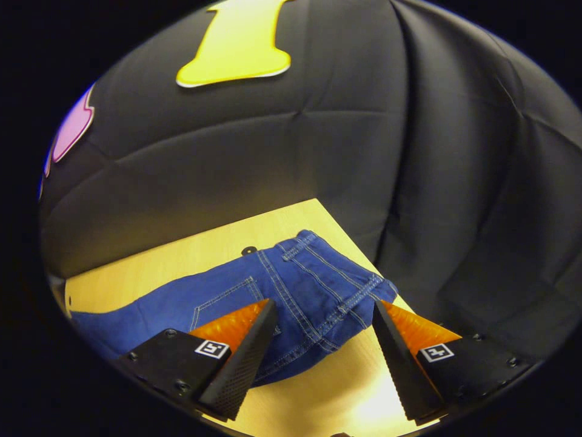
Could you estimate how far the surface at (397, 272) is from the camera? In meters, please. roughly 0.564 meters
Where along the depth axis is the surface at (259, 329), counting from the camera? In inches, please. roughly 4.0 inches
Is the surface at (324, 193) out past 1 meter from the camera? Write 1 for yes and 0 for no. 0
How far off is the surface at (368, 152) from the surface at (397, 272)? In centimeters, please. roughly 46.5 centimeters
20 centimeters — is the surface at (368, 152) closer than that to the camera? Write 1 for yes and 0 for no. 0
